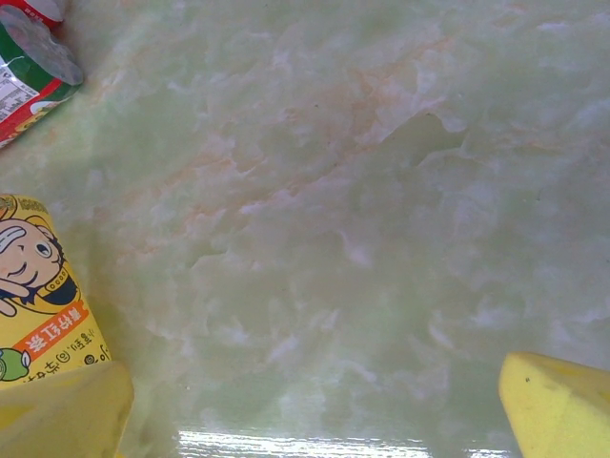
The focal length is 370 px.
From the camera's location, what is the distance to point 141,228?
255 millimetres

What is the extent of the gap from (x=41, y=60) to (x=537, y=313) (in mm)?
336

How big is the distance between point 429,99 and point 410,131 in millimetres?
22

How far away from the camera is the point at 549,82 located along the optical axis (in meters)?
0.206

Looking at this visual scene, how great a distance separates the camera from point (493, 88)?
0.697ft

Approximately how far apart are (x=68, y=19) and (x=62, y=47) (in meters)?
0.042

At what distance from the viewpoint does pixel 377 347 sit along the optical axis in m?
0.209

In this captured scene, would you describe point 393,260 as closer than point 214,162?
Yes

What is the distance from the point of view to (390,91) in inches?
8.91

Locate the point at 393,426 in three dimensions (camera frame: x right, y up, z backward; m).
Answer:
(0.047, -0.108, -0.202)

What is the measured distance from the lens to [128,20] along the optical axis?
0.280 metres

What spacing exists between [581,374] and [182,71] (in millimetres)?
277

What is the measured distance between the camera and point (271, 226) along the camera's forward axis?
233mm

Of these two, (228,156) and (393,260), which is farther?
(228,156)

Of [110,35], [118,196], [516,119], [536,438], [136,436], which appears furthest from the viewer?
[110,35]

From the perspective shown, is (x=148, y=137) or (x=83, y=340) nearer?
(x=83, y=340)

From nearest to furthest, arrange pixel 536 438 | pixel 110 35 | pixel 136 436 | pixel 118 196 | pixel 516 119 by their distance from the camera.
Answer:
pixel 536 438
pixel 516 119
pixel 136 436
pixel 118 196
pixel 110 35

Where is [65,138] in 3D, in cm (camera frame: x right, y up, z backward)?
(-18.5, 6.9, -28.0)

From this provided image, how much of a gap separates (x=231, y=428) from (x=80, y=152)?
0.732 ft

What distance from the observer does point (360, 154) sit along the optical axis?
22.6 centimetres

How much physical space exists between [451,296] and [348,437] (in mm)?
98

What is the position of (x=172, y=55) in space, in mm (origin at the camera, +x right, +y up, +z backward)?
(-98, 126, -267)

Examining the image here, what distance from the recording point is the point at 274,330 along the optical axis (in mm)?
224
